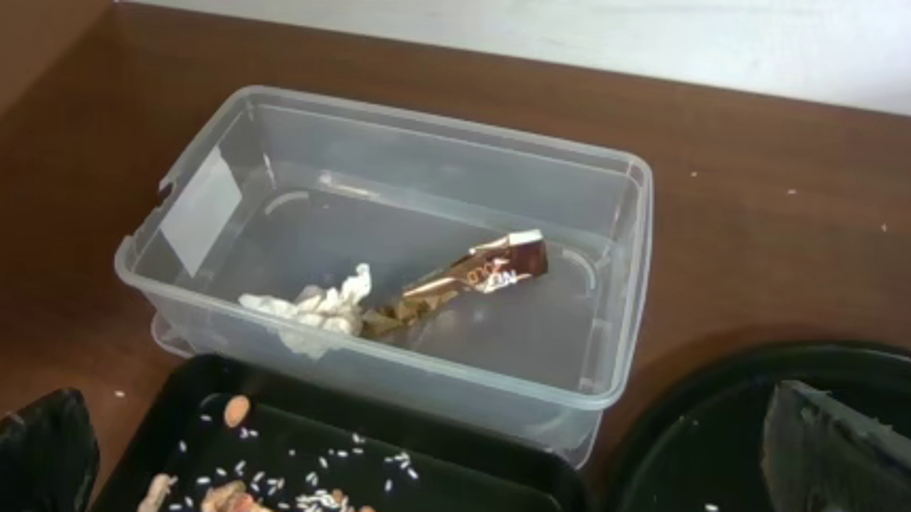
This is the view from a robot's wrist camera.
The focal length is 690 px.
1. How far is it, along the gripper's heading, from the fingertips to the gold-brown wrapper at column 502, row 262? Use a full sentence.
The axial distance from the jaws to the gold-brown wrapper at column 502, row 262 is 35.2 cm.
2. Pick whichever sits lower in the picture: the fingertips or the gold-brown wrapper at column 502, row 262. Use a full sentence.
The fingertips are lower in the picture.
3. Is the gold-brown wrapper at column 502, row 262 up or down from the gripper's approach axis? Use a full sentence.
In the tool frame, the vertical direction toward the gold-brown wrapper at column 502, row 262 is down.
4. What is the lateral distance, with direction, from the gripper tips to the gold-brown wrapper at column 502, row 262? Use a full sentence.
The sideways correction needed to align the end effector with the gold-brown wrapper at column 502, row 262 is 4.9 cm to the right.
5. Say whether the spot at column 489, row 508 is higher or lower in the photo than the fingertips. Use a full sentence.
The spot at column 489, row 508 is lower in the photo.
